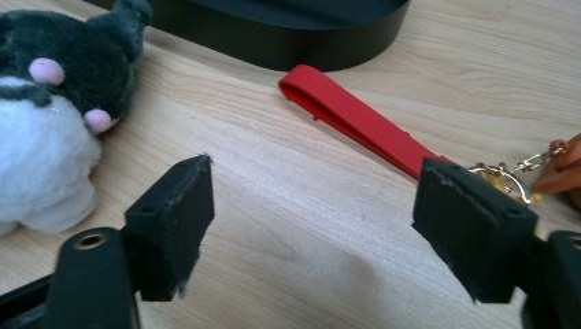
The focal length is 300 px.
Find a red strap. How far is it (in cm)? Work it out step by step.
Location: (359, 119)
Edge pixels: (352, 139), (372, 109)
Apparent span = √((372 - 352)² + (139 - 109)²) = 36 px
True span ≈ 1.8 cm
Depth = focal length · true span / apparent span = 300 · 1.8 / 36 = 15.0 cm
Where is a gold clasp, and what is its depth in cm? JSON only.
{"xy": [502, 177], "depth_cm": 14.0}
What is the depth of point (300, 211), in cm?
13.4
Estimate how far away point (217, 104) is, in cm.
16.6
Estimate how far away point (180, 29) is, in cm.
19.0
